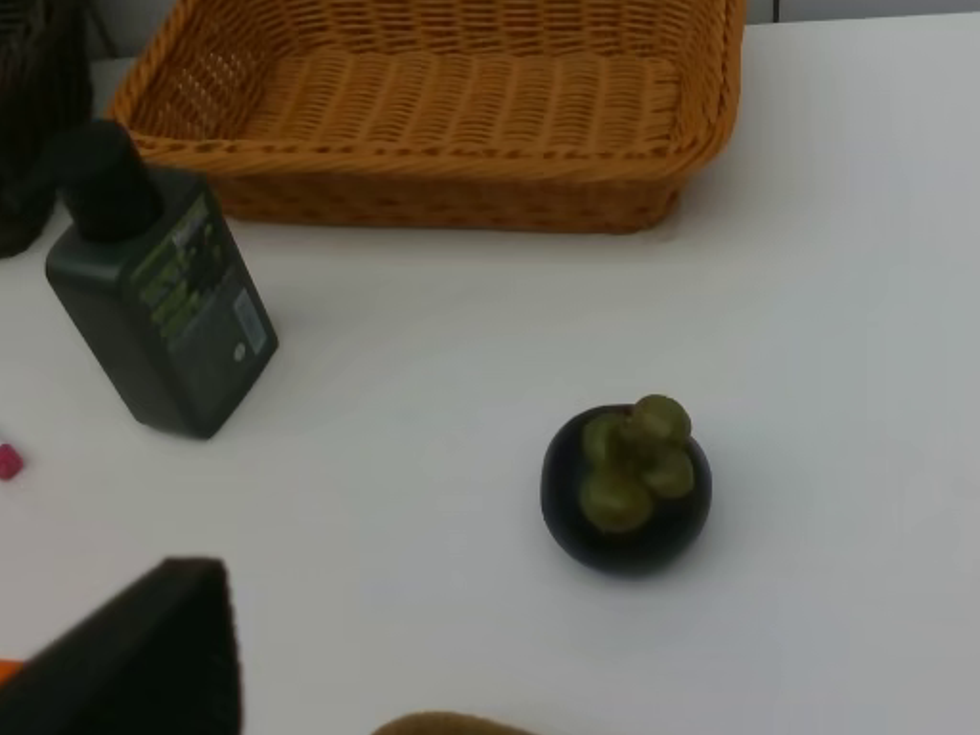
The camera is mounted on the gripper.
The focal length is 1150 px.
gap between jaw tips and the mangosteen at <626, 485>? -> about 28.5cm
